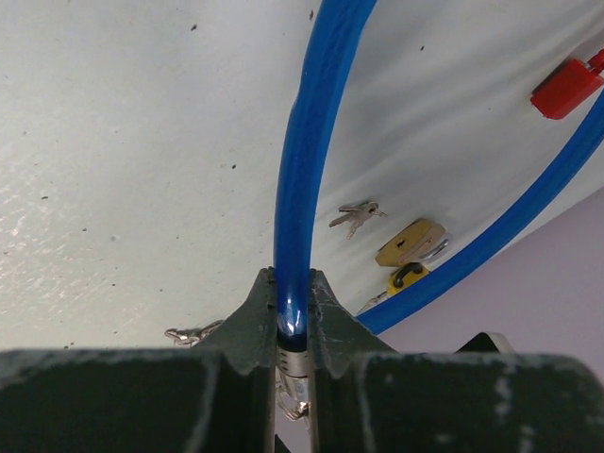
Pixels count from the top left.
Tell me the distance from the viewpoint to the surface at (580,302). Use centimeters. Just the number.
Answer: 71.8
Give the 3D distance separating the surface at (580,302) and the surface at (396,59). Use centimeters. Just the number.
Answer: 74.9
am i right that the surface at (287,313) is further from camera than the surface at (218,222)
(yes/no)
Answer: No
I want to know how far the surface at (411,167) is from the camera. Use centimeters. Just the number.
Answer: 25.1
